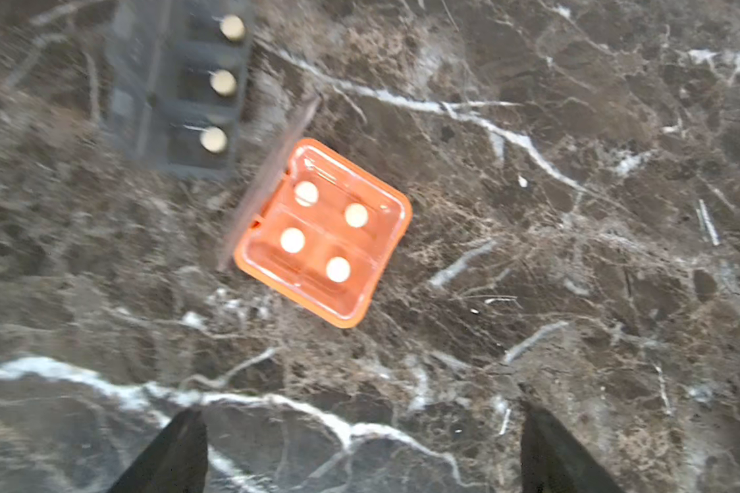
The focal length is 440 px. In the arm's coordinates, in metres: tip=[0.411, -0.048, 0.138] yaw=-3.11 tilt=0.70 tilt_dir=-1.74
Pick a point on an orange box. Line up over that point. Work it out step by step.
Orange box: at (324, 232)
Spot straight below the gripper: (318, 354)
Error right in the image ≈ 0.001 m
Error up in the image ≈ 0.054 m
Image right, in the arm's axes = (cos(yaw), sin(yaw)) = (cos(-3.11), sin(-3.11)) = (-1.000, -0.032)
Image up, in the arm's axes = (-sin(yaw), cos(yaw)) = (0.032, -1.000)
Move = error right · image right + error up · image up = 0.001 · (-1.000, -0.032) + 0.054 · (0.032, -1.000) = (0.001, -0.054) m
Goal = tip + move = (0.411, -0.048) + (0.001, -0.054) = (0.412, -0.102) m
Length of the move = √(0.001² + (-0.054)²) = 0.054 m
Lined up to begin with (within 0.02 m)? 0.054 ≥ 0.02, so no
